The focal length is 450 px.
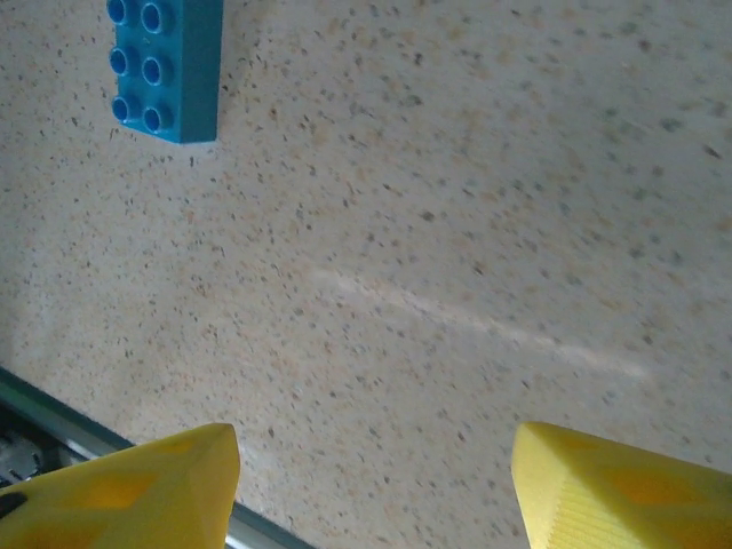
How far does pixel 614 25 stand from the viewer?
113 mm

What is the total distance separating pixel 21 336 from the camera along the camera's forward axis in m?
0.301

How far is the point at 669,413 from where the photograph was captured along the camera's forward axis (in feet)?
0.451

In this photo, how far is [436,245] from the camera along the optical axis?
0.153 meters

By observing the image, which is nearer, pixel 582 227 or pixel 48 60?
pixel 582 227

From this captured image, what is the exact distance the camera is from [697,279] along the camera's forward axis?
0.123 meters

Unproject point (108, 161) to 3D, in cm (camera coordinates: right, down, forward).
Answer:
(-12.2, -5.5, 20.8)

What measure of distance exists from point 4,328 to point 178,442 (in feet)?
1.032

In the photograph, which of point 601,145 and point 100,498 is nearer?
point 100,498

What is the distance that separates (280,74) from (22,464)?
383 mm

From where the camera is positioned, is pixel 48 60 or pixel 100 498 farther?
pixel 48 60

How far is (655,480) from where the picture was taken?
6.9 centimetres

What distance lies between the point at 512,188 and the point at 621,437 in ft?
0.295

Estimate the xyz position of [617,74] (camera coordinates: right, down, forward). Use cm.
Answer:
(6.5, -5.3, 11.6)

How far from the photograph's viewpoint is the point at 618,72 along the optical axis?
0.116m

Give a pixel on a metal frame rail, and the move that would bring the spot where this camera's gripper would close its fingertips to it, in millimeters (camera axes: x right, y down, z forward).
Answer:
[46, 418], offset (-238, 68, 233)

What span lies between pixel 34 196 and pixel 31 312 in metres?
0.086

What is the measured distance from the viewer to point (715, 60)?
107 mm
